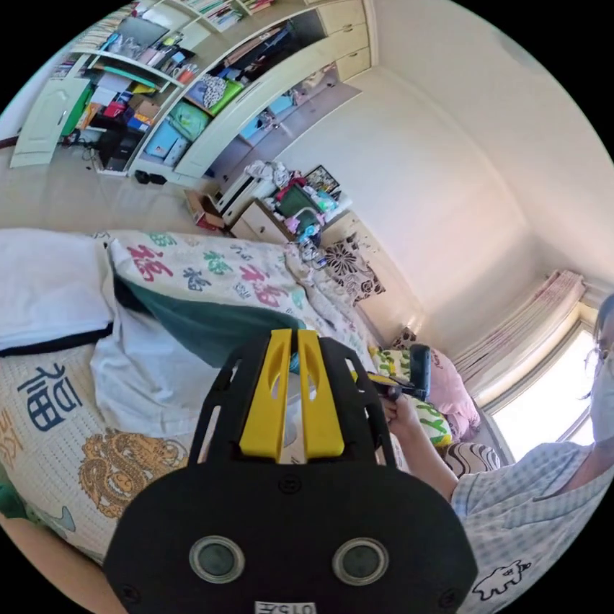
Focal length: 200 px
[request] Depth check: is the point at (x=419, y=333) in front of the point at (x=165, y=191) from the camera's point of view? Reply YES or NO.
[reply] NO.
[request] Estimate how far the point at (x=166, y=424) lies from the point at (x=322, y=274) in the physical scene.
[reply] Around 147 centimetres.
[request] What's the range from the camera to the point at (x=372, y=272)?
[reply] Around 187 centimetres.
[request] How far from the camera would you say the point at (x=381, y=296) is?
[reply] Around 208 centimetres.
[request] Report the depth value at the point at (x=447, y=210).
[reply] Around 178 centimetres.
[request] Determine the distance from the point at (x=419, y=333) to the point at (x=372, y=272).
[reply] Around 94 centimetres.
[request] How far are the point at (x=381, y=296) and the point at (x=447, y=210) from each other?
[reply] Around 124 centimetres.
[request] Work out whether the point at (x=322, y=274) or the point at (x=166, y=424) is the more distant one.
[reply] The point at (x=322, y=274).
